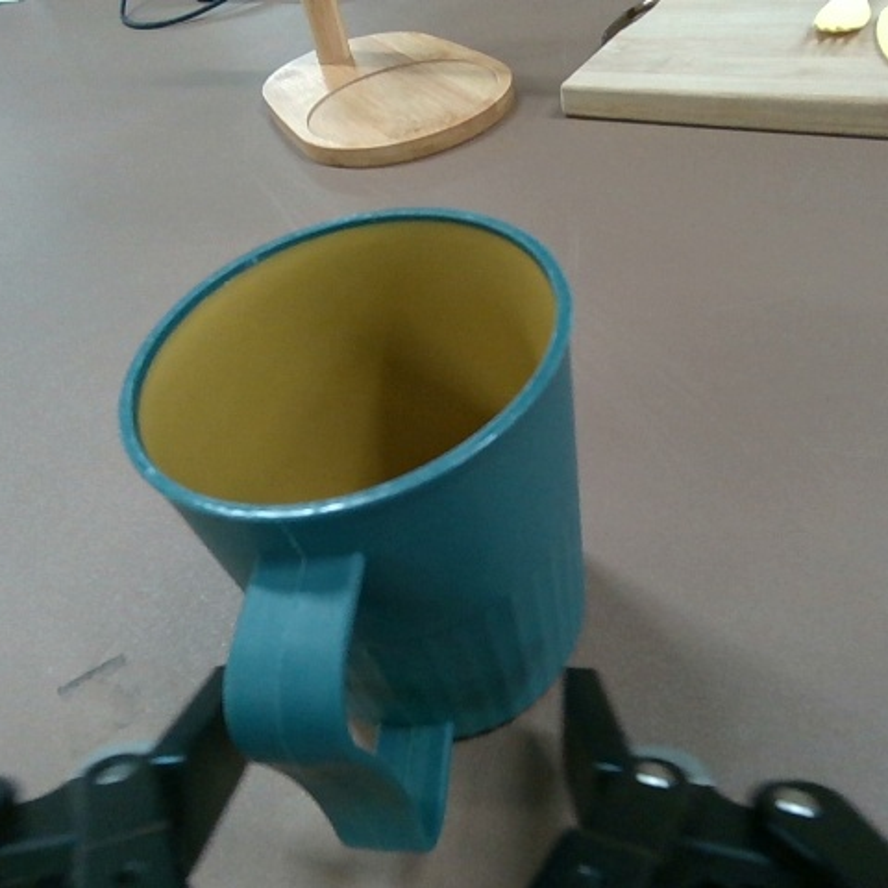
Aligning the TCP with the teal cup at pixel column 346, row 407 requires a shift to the left.
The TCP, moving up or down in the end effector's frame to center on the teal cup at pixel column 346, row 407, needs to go 7.2 cm up.
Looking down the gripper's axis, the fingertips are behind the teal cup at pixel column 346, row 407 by 2.2 cm.
